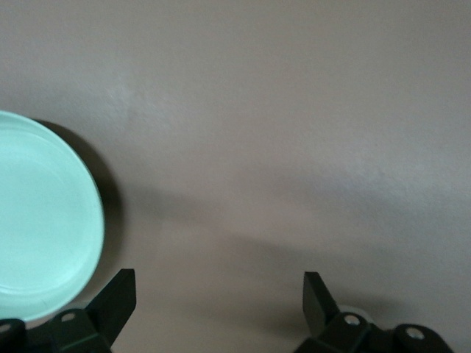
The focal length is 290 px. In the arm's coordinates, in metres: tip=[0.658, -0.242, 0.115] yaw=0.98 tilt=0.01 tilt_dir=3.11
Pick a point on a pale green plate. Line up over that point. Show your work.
Pale green plate: pixel (51, 209)
Spot straight below the gripper: (228, 233)
Error right in the image ≈ -0.173 m
Error up in the image ≈ 0.026 m
Image right, in the arm's axes = (cos(yaw), sin(yaw)) = (cos(0.98), sin(0.98)) = (0.557, 0.830)
Image up, in the arm's axes = (-sin(yaw), cos(yaw)) = (-0.830, 0.557)
Move = error right · image right + error up · image up = -0.173 · (0.557, 0.830) + 0.026 · (-0.830, 0.557) = (-0.118, -0.129) m
New position = tip + move = (0.658, -0.242) + (-0.118, -0.129) = (0.540, -0.371) m
Length of the move = √((-0.118)² + (-0.129)²) = 0.175 m
Already lined up (within 0.02 m)? 0.175 ≥ 0.02, so no
